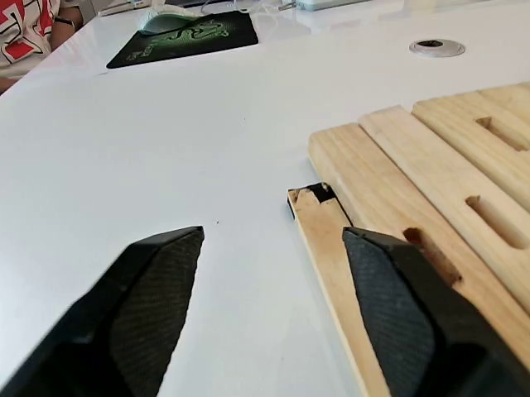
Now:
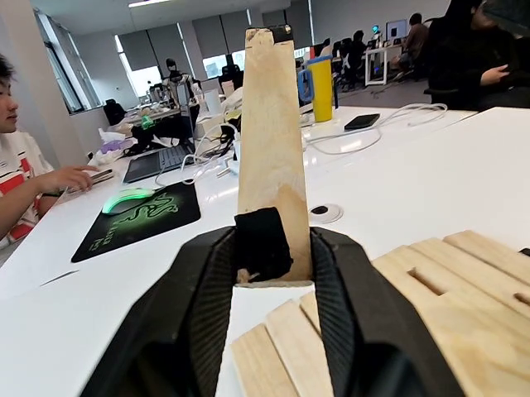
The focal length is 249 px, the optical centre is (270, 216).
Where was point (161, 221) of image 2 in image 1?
[209, 42]
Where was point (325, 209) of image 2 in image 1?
[439, 44]
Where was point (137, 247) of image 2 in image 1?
[180, 63]
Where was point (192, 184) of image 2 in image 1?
[246, 13]
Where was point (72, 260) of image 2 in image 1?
[107, 66]
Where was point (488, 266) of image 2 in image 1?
out of view
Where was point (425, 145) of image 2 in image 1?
out of view
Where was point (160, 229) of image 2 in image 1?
[207, 49]
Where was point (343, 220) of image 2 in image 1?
[463, 58]
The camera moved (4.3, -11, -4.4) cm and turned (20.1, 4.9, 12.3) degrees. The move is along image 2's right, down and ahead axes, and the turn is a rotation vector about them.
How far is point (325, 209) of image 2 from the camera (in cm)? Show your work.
Same point in image 1: (439, 44)
Lens distortion: small
With the camera's turn undone = (439, 44) rotated by (-20.1, -4.9, -12.3) degrees = (362, 133)
Shift in y = 133 - 209 = -76 px
Pixels from centre = 133 - 216 = -83 px
Depth = (focal length * move down - pixels from centre * move ahead) / shift = (249 * (-11) - (-83) * (-4.4)) / (-76) = (-2739 - 365.2) / (-76) = -3104.2 / (-76) = 40.8 cm
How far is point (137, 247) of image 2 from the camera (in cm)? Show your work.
Same point in image 1: (180, 63)
Lens distortion: small
With the camera's turn undone = (180, 63) rotated by (-20.1, -4.9, -12.3) degrees = (148, 183)
Shift in y = 183 - 247 = -64 px
Pixels from centre = 183 - 216 = -33 px
Depth = (focal length * move down - pixels from centre * move ahead) / shift = (249 * (-11) - (-33) * (-4.4)) / (-64) = (-2739 - 145.2) / (-64) = -2884.2 / (-64) = 45.1 cm
